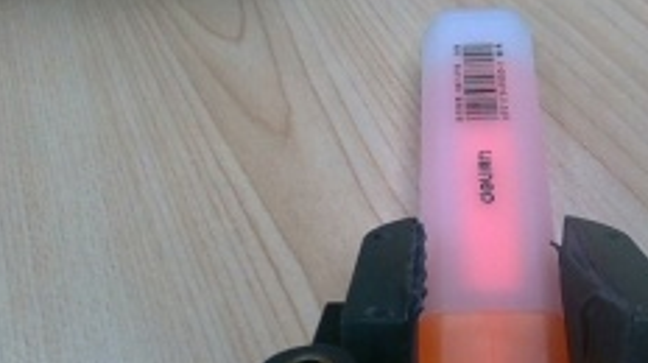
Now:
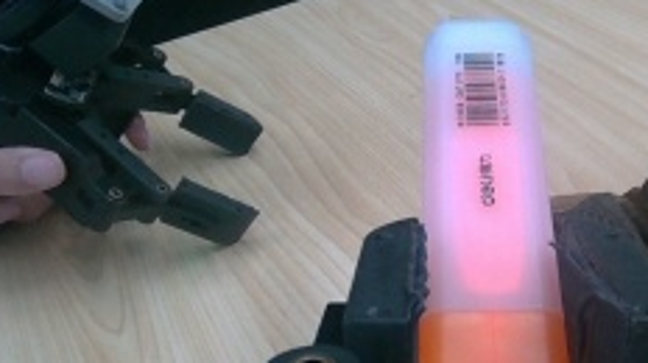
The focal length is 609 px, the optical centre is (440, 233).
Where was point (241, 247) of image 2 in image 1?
out of view
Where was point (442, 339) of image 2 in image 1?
moved
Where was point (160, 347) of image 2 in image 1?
[307, 61]
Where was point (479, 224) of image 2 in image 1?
moved
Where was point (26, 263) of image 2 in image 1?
out of view
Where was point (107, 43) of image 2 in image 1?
moved
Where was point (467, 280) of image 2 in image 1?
moved
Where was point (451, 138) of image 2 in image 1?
moved
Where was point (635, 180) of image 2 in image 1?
out of view
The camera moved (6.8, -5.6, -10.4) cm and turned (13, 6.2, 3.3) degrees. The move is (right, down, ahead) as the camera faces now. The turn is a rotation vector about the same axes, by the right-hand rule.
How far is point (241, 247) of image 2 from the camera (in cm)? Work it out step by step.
Same point in image 1: out of view, so can't triangulate
Depth by eye: about 30.5 cm
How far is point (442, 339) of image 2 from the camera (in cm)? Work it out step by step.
Same point in image 1: it moved, so can't triangulate
Depth by eye: about 9.0 cm
